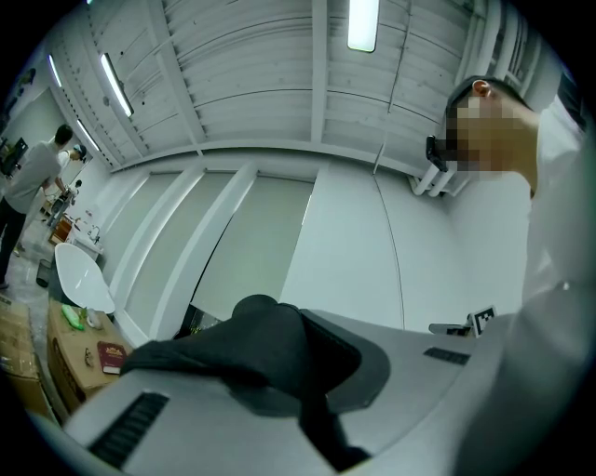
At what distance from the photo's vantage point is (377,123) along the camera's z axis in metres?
1.04

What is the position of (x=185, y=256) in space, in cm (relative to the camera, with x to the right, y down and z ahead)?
(-86.3, 13.1, 93.2)

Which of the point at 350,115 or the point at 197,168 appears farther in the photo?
the point at 197,168

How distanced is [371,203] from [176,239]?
1.98m

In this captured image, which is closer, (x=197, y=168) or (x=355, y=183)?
(x=355, y=183)

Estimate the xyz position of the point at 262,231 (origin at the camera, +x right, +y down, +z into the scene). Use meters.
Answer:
(-0.311, -0.069, 1.269)

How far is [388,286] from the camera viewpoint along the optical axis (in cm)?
78.9

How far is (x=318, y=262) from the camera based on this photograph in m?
0.91

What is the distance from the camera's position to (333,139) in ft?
4.27

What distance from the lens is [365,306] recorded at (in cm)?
75.0

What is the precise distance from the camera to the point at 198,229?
1051 millimetres

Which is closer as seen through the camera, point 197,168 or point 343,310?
point 343,310

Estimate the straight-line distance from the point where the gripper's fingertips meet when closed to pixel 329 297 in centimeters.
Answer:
77.2

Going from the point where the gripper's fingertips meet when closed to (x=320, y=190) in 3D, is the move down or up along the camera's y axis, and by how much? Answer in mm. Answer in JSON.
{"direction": "up", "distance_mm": 497}

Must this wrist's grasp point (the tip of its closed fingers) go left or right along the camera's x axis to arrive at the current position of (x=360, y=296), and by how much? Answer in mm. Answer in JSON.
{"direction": "right", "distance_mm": 391}

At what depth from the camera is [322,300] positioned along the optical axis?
31.04 inches

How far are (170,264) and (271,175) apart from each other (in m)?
1.50

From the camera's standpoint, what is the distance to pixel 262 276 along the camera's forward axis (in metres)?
1.07

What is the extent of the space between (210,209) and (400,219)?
5.508 feet

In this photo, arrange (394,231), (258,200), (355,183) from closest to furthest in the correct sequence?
(394,231)
(355,183)
(258,200)

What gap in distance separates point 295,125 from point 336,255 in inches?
57.95

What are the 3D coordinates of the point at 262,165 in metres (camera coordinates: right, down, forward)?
(-0.414, -0.915, 1.576)

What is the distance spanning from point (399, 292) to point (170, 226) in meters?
2.30

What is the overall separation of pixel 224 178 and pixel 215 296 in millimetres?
1467

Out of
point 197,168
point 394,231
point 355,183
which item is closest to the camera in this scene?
point 394,231

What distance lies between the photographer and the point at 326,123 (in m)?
1.22

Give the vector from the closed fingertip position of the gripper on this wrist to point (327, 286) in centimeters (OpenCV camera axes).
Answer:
(18.5, 23.9, 71.6)
